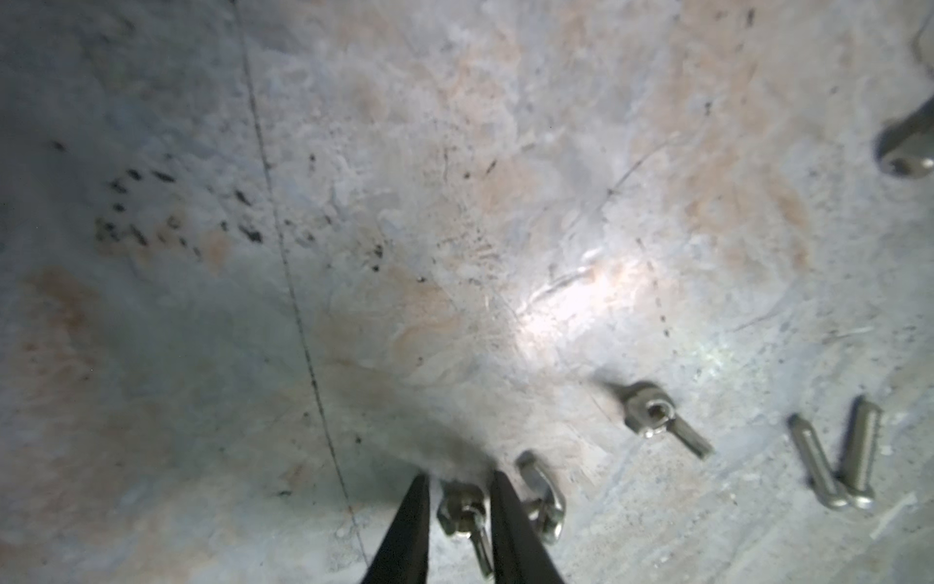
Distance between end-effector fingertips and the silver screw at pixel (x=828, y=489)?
12.5 cm
